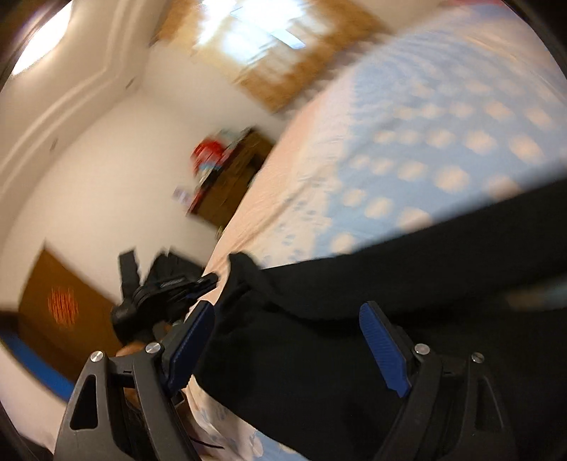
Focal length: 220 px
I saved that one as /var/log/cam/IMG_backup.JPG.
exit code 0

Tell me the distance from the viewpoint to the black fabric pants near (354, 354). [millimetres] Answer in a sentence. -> The estimated depth of the black fabric pants near (354, 354) from the camera is 146 mm.
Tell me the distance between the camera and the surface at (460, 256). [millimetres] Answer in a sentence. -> The depth at the surface at (460, 256) is 114 mm.
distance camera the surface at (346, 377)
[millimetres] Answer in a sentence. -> The estimated depth of the surface at (346, 377) from the camera is 136 mm.
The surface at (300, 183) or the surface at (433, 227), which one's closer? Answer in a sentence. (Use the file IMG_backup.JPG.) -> Comparing how far the surface at (433, 227) and the surface at (300, 183) are from the camera, the nearer is the surface at (433, 227).
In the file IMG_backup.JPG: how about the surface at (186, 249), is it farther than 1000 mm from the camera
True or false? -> True
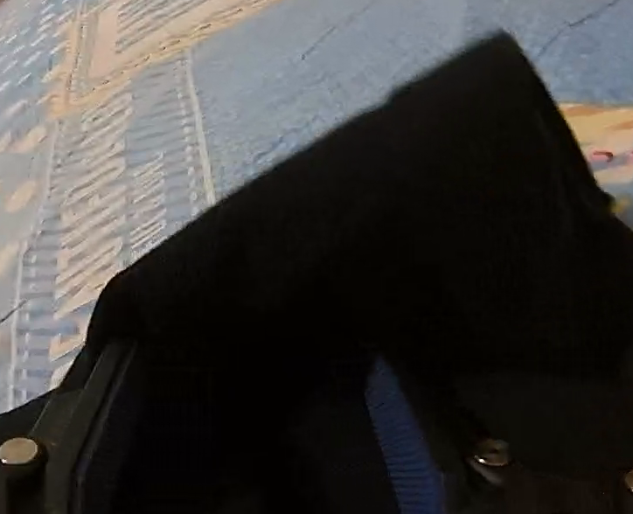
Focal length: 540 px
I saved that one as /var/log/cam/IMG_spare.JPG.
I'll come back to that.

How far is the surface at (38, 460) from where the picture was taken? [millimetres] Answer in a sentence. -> The photo places the surface at (38, 460) at a depth of 69 mm.
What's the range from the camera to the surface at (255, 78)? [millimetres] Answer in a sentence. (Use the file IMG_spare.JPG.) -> The depth of the surface at (255, 78) is 289 mm.
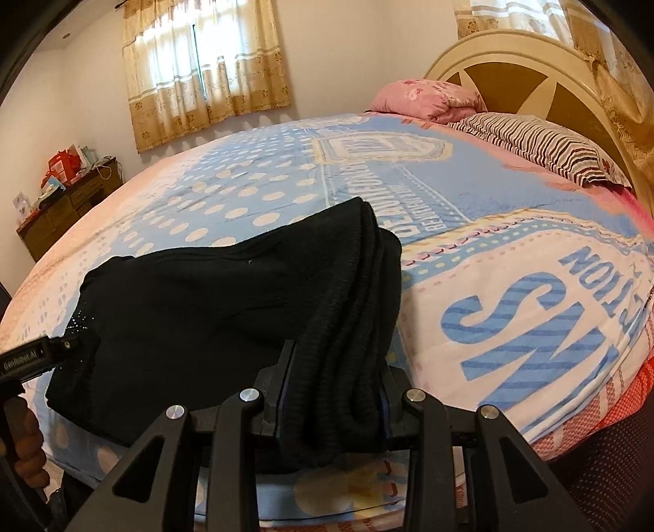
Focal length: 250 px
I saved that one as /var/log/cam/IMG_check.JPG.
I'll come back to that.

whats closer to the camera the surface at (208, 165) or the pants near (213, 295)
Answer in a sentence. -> Between the surface at (208, 165) and the pants near (213, 295), the one more in the foreground is the pants near (213, 295).
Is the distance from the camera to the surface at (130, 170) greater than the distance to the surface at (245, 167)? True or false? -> True
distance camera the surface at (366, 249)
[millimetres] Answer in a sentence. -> The surface at (366, 249) lies at roughly 126 mm from the camera.
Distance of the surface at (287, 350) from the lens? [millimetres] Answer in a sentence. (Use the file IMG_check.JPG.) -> From the lens, the surface at (287, 350) is about 97 mm away.
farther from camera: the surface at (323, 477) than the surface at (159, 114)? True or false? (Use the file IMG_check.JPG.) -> False
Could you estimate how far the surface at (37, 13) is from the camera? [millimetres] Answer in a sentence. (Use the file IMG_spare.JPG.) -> From the lens, the surface at (37, 13) is about 769 mm away.
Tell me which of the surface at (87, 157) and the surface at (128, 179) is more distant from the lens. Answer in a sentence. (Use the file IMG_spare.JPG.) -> Of the surface at (87, 157) and the surface at (128, 179), the one sitting further away is the surface at (87, 157).
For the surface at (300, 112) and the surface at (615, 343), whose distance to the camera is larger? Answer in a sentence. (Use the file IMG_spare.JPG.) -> Comparing the surface at (615, 343) and the surface at (300, 112), the more distant object is the surface at (300, 112).
